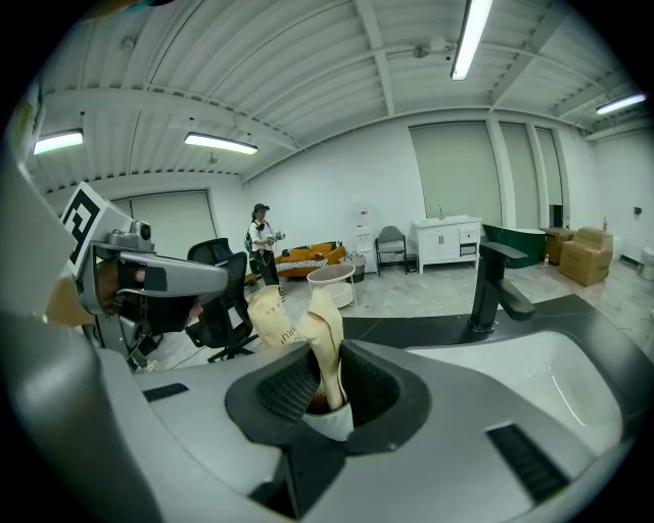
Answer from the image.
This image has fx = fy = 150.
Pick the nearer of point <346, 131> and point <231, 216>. Point <346, 131>.
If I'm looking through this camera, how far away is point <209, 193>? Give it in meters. 3.08 meters.
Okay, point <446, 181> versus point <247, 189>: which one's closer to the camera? Point <446, 181>.
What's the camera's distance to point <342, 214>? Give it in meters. 3.18 meters.
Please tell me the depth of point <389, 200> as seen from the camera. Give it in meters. 2.74 meters.
